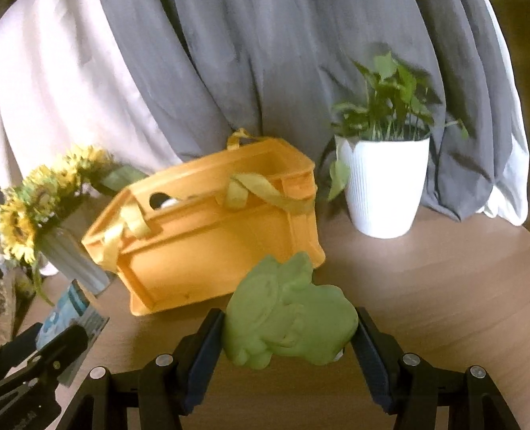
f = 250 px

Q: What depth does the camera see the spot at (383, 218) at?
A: About 0.316 meters.
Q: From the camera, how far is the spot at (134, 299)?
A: Approximately 0.298 meters.
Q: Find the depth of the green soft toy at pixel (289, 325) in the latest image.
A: I'd estimate 0.084 meters.
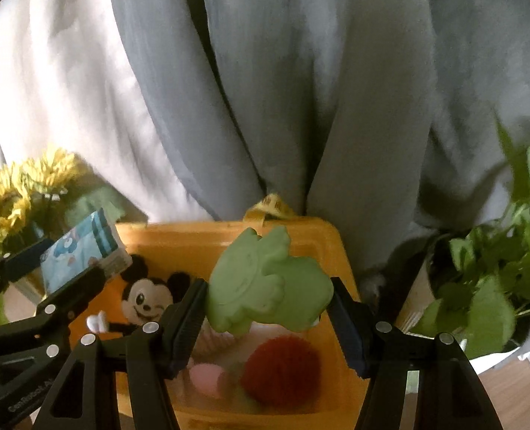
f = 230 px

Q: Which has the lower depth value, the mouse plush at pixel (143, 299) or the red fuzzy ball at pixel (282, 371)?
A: The red fuzzy ball, it seems.
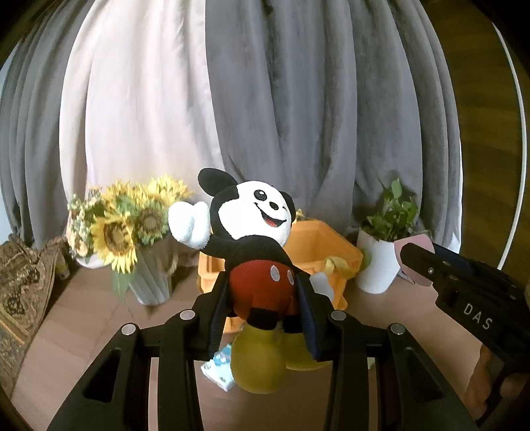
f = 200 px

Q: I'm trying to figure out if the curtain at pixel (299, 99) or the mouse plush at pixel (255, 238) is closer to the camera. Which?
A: The mouse plush is closest.
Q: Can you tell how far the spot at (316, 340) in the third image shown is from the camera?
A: The camera is 0.064 meters from the spot at (316, 340) in the third image shown.
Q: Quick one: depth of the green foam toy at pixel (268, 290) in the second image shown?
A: 0.087 meters.
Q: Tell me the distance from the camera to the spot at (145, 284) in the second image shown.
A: The depth is 0.213 meters.
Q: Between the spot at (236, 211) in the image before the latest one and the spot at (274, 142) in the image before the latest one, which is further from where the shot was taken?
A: The spot at (236, 211) in the image before the latest one lies farther out.
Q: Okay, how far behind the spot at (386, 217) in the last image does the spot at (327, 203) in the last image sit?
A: I'd say 0.073 meters.
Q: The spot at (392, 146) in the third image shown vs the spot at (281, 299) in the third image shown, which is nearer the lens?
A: The nearer one is the spot at (281, 299) in the third image shown.
